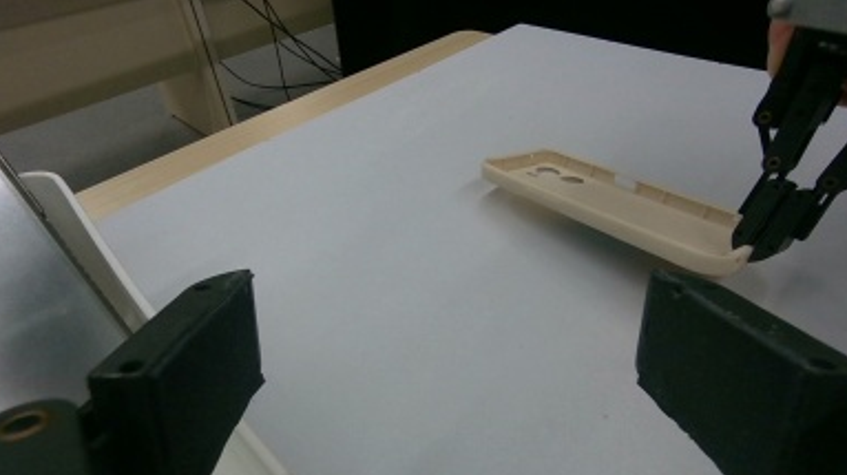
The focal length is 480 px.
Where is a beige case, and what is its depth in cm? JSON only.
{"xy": [671, 224], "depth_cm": 28.2}
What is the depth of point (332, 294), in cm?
28.5
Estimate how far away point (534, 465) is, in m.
0.20
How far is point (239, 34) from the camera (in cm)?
159.2
